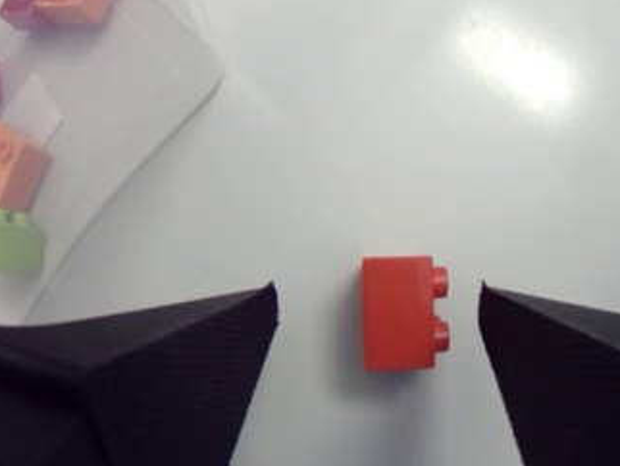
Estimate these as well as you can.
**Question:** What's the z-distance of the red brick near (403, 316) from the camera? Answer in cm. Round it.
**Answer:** Around 11 centimeters

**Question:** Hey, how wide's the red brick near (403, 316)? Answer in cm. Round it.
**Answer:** Around 2 centimeters

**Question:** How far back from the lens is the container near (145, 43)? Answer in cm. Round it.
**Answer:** Around 16 centimeters

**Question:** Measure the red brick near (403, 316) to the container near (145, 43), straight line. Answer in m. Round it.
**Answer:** Around 0.15 meters

